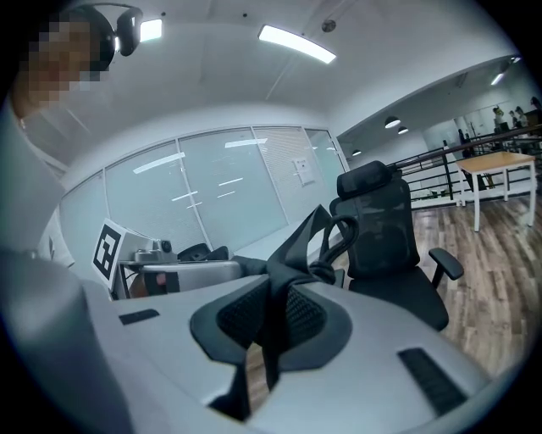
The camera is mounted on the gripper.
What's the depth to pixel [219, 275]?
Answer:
around 11 cm
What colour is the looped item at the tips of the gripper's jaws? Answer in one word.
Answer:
Black
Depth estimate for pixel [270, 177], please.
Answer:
around 184 cm
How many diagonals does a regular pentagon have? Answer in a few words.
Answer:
Five diagonals
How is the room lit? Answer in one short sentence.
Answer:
The room is brightly lit by white lights on the ceiling.
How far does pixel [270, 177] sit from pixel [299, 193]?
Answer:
around 55 cm
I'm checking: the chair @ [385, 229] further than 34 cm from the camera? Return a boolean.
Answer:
true
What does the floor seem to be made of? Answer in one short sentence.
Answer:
The floor seems to be made of wood or wood-look planks.
